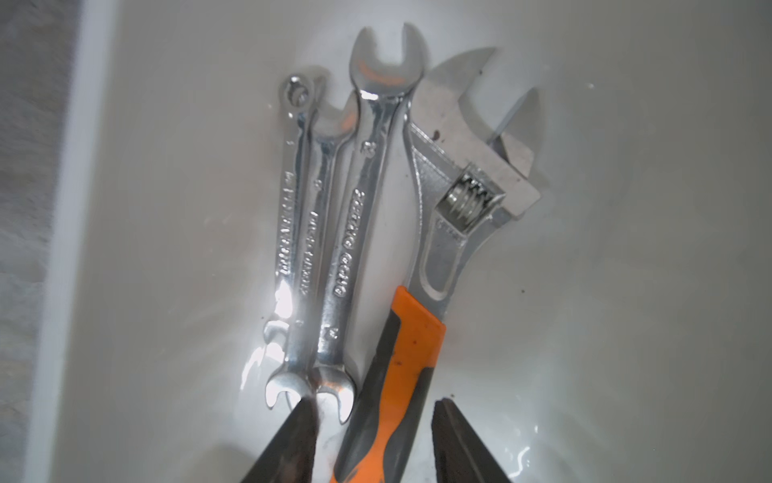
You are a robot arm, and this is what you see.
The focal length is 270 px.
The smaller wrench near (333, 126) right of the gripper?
Nope.

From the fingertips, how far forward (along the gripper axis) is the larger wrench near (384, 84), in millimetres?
53

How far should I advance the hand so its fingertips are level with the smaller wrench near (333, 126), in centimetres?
5.0

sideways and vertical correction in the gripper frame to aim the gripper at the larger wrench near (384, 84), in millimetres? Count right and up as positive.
(2, 94)

